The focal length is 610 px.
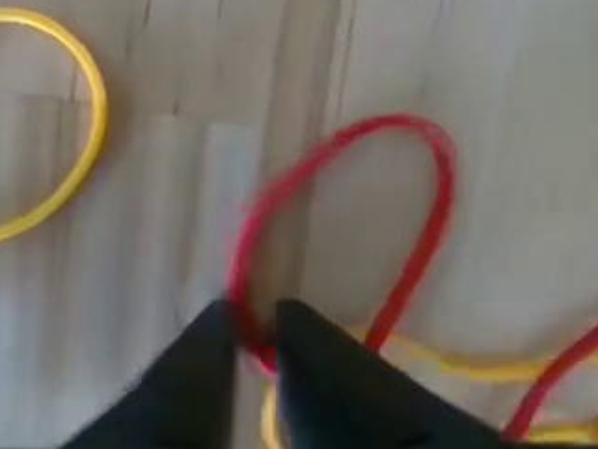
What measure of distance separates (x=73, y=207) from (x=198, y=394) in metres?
0.043

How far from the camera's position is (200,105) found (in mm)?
98

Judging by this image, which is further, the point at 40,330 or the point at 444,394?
the point at 444,394

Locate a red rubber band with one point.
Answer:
[353, 211]

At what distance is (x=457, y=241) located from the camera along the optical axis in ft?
0.387

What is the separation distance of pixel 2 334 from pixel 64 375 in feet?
0.042

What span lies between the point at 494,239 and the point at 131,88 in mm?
73

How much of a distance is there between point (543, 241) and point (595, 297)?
0.059 ft

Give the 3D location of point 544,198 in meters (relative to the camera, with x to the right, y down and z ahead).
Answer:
(0.045, -0.005, 0.122)

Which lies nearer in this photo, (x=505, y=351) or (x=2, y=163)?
(x=2, y=163)

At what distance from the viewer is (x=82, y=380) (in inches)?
3.98

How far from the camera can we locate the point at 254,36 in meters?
0.098

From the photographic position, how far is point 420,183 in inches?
4.45

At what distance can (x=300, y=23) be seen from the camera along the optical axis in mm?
100

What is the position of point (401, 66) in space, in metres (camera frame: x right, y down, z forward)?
(0.017, -0.027, 0.107)

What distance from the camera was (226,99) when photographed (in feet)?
0.325

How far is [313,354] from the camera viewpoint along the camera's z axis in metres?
0.083
